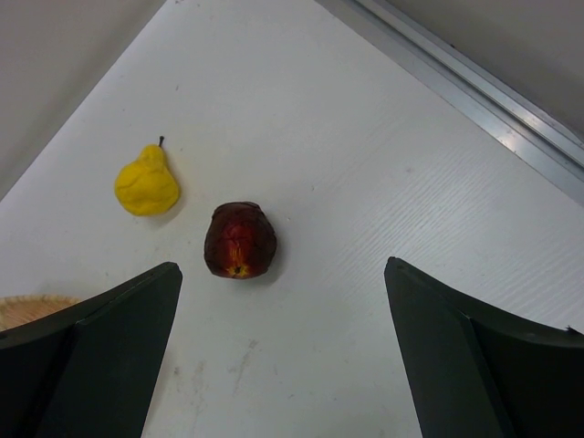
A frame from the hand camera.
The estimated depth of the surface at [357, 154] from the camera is 33.8 centimetres.
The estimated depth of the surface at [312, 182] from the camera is 35.2 centimetres.
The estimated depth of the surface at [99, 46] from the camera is 50.9 centimetres.
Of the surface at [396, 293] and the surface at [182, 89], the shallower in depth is the surface at [396, 293].
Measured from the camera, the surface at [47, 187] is 53.4 centimetres away.
